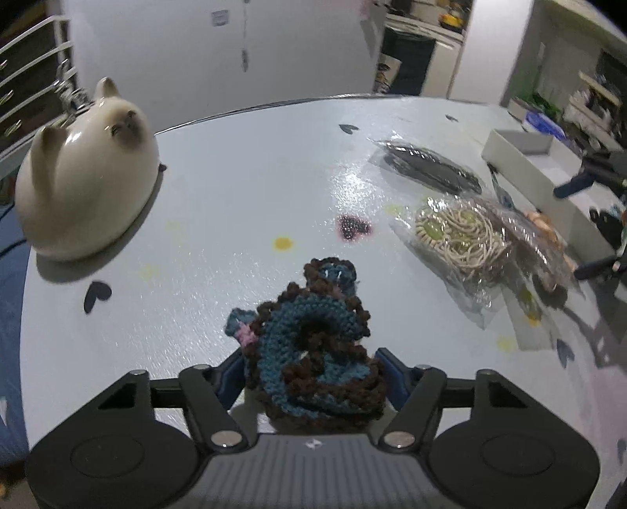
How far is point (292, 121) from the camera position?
1.179 ft

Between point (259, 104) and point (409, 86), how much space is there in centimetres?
83.5

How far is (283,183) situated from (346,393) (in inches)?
8.62

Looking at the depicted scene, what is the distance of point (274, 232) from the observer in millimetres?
234

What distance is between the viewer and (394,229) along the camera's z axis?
9.84 inches

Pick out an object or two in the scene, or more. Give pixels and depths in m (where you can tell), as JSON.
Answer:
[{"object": "clear bag", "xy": [427, 166]}, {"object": "pale table", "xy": [235, 204], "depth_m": 0.251}, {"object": "cream ceramic cat", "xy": [82, 176], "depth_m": 0.155}]

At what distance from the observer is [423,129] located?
1.292ft

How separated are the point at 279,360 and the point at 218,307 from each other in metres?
0.09

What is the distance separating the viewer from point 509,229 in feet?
0.67

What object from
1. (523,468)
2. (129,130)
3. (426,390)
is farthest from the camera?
(129,130)

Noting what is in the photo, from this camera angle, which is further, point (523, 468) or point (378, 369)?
point (378, 369)

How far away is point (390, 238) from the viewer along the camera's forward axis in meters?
0.24

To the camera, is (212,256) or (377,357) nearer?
(377,357)

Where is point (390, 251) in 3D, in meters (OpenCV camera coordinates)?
(0.064, -0.028, 0.234)

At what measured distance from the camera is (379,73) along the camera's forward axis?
1082 millimetres

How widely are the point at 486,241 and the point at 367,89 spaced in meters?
1.23

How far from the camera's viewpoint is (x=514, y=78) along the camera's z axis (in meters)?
1.21

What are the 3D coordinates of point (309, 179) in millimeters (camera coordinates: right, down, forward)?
(-3, -107, 280)
